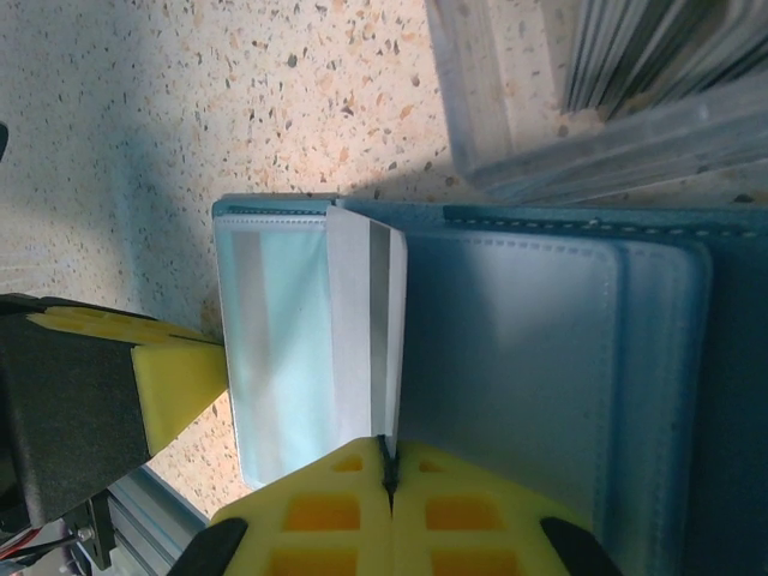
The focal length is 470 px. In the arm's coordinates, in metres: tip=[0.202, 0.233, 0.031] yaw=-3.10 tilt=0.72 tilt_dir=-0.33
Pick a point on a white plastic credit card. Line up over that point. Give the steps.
White plastic credit card: pixel (360, 324)
Spot straight below the gripper: (433, 437)
Gap right in the image: about -0.015 m
Gap up in the image: about 0.025 m
Image right, in the arm's axes = (cos(yaw), sin(yaw)) = (cos(-3.10), sin(-3.10)) = (-0.999, -0.042)
Image up, in the arm's axes = (-sin(yaw), cos(yaw)) = (0.042, -0.999)
Move = gap right * image right + gap up * image up = -0.015 * (-0.999, -0.042) + 0.025 * (0.042, -0.999) = (0.016, -0.024) m
Goal = tip + move = (0.202, 0.233) + (0.016, -0.024) = (0.218, 0.209) m
Length of the move = sqrt(0.016^2 + (-0.024)^2) = 0.029 m
Lined up already (within 0.02 m)? 0.029 >= 0.02, so no
